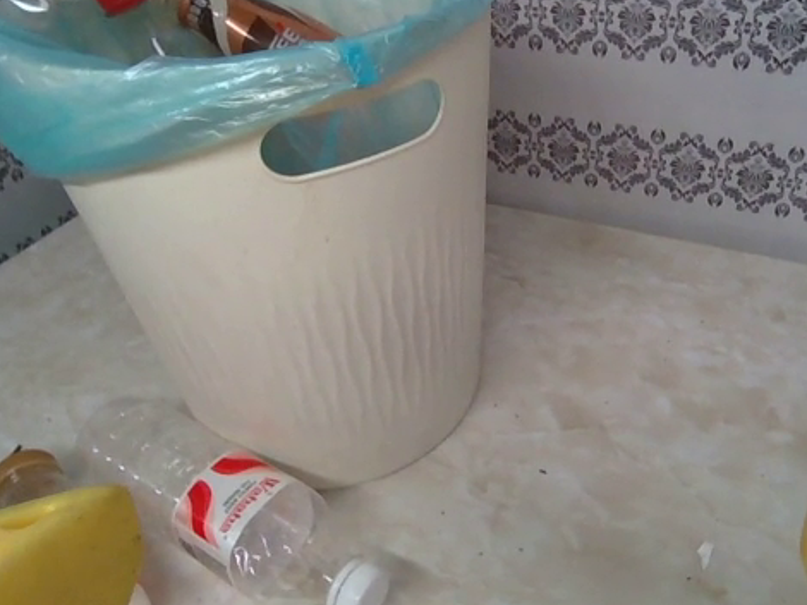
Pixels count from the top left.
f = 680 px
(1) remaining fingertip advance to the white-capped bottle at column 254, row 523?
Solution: Estimated 201mm.
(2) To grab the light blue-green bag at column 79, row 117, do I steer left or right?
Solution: The answer is left.
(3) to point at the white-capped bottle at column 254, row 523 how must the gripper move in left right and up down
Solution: I'd say 116mm to the left and 215mm down.
